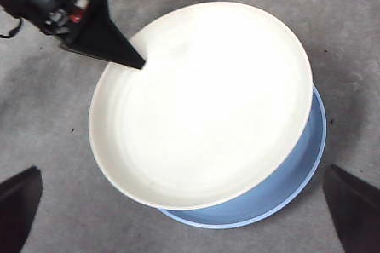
the white plate at x=201, y=104_width: 7.7in
